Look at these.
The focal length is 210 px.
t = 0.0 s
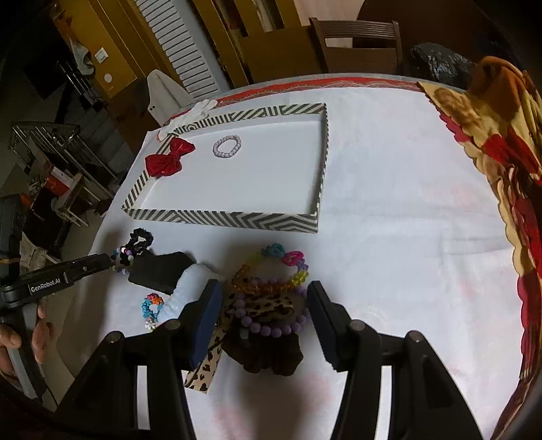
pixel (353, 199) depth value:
23 centimetres
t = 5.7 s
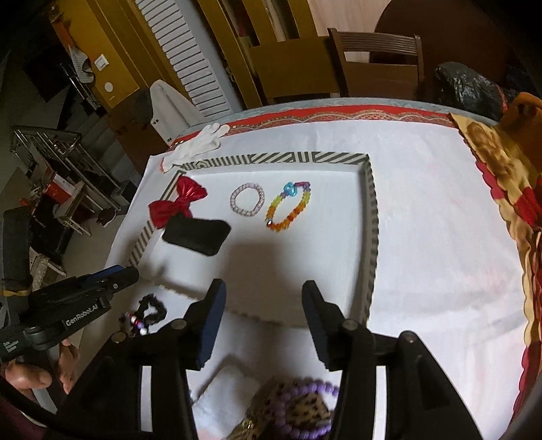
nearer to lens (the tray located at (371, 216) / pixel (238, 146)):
the tray located at (371, 216)
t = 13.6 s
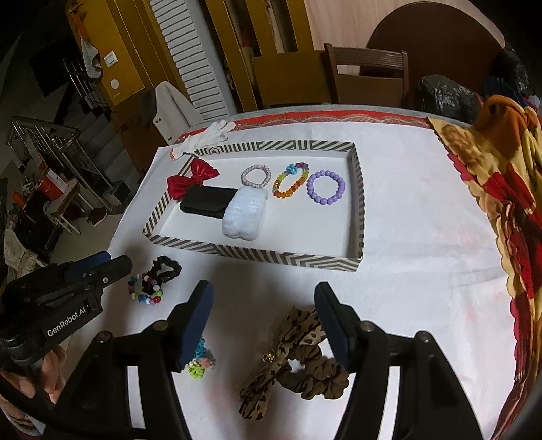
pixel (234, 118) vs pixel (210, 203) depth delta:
25 centimetres
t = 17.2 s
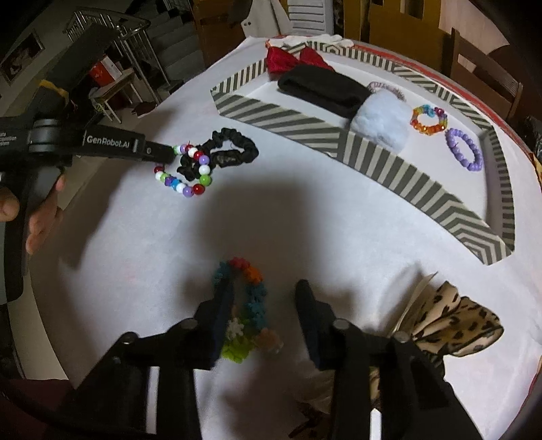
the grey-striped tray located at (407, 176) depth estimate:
12 centimetres
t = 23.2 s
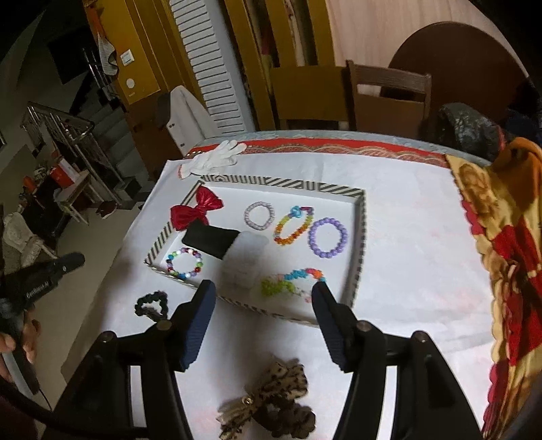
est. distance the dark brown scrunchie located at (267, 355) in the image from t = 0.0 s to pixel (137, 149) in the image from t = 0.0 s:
130 centimetres
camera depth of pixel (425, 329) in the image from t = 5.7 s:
15 centimetres
